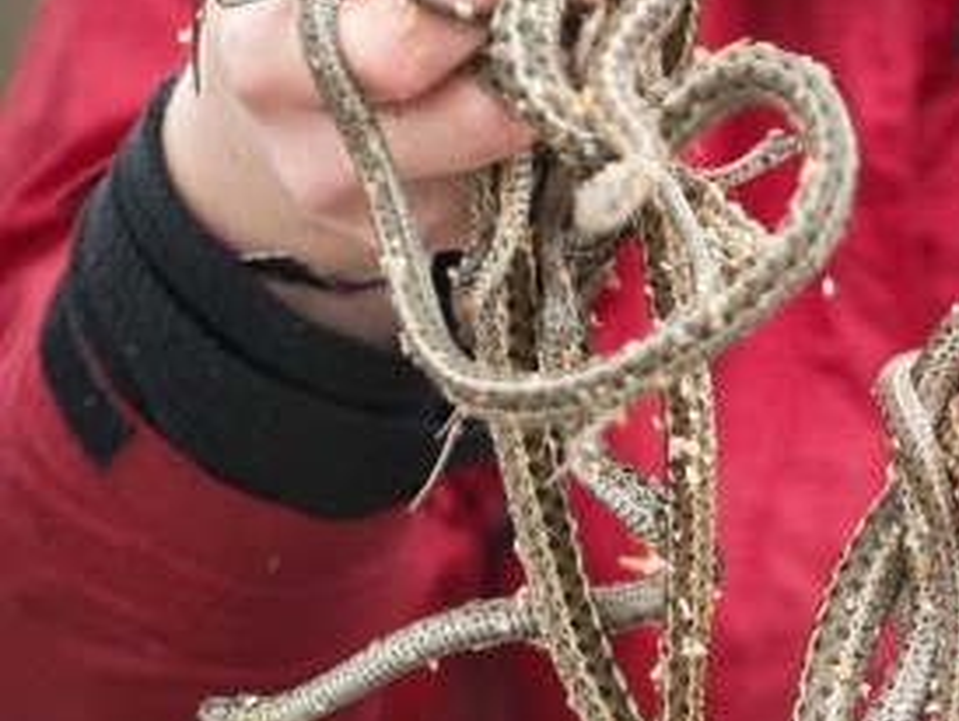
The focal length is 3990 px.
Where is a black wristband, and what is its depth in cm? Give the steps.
Location: (225, 358)
Edge pixels: (75, 246), (411, 495)
Span in pixels = sqrt((411 - 75)^2 + (495 - 246)^2) = 418 px
Actual span ≈ 8.5 cm
Depth = focal length * actual span / span in pixels = 3990 * 8.5 / 418 = 81.1 cm
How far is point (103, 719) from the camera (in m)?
0.902
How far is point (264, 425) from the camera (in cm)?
81.4
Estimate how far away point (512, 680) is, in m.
0.995
